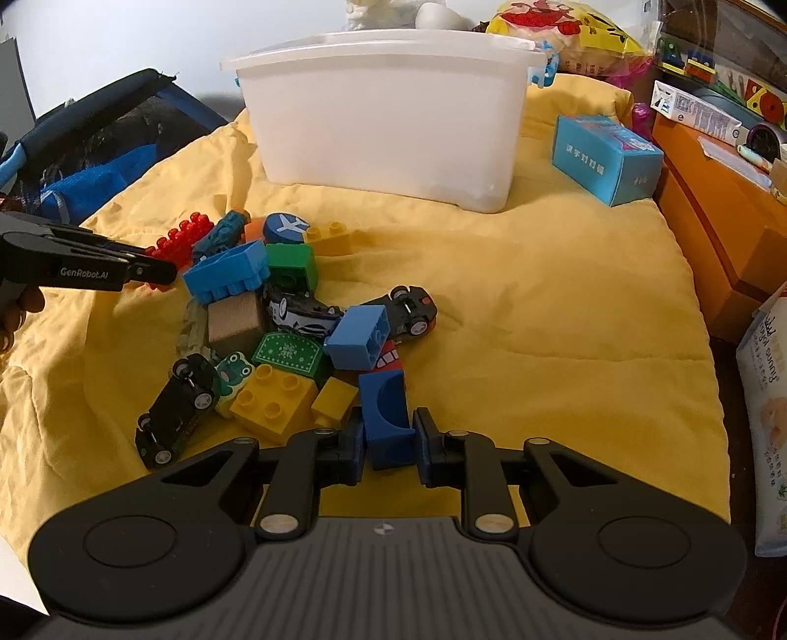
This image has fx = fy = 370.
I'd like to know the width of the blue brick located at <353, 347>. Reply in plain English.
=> Something like 0.03 m.
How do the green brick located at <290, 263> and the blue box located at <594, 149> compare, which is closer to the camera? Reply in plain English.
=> The green brick is closer to the camera.
